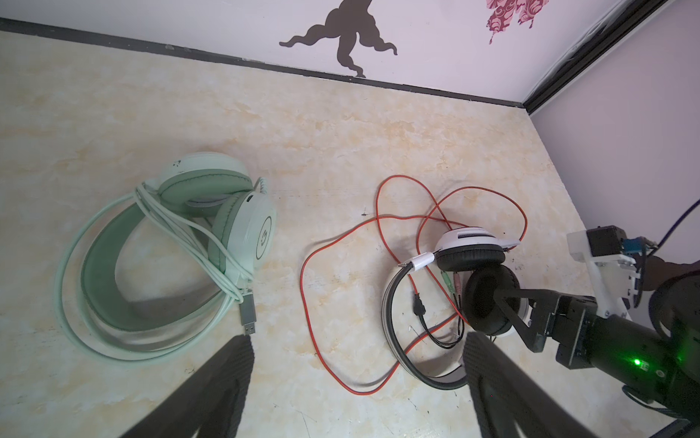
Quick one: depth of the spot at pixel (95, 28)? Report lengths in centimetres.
41.3 centimeters
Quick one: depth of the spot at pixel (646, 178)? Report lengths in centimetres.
53.6 centimeters
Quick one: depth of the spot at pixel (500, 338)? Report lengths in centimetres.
42.4 centimeters
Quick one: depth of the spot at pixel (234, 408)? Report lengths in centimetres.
9.3 centimeters
